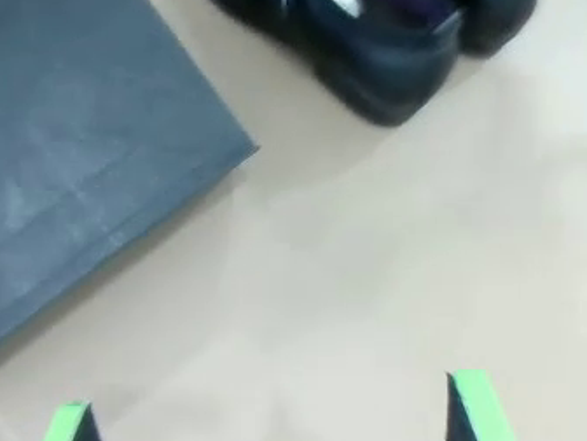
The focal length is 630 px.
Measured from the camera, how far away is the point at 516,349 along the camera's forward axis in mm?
415

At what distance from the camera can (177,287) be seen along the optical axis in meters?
0.391

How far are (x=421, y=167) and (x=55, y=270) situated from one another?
0.854ft

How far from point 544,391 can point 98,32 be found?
0.371 meters

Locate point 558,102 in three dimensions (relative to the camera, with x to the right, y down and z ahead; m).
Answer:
(0.219, -0.097, 0.485)

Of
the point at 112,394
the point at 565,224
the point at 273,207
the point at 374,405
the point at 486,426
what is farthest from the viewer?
the point at 565,224

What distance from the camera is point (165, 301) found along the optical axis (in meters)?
0.387

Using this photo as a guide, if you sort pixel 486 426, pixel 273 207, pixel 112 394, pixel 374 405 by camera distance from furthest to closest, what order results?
1. pixel 273 207
2. pixel 374 405
3. pixel 112 394
4. pixel 486 426

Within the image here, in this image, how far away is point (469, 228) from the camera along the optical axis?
0.436 metres

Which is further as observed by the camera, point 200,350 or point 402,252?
point 402,252

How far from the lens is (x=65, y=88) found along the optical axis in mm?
330

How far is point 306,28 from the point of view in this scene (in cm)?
38.8

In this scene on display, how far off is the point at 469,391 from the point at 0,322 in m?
0.259

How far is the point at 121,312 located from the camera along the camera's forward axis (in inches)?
14.96

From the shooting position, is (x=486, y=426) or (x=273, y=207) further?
(x=273, y=207)

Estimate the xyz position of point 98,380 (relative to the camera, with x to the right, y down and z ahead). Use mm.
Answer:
(-118, 97, 364)

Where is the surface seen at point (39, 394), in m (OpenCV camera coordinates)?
(-0.155, 0.106, 0.355)

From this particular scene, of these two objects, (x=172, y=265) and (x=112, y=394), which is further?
(x=172, y=265)

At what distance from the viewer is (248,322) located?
1.285 feet

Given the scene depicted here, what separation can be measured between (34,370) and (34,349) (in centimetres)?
1.3

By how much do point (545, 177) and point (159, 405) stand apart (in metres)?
0.325

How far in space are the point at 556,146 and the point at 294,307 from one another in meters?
0.248

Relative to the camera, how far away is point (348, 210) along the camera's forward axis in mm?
425
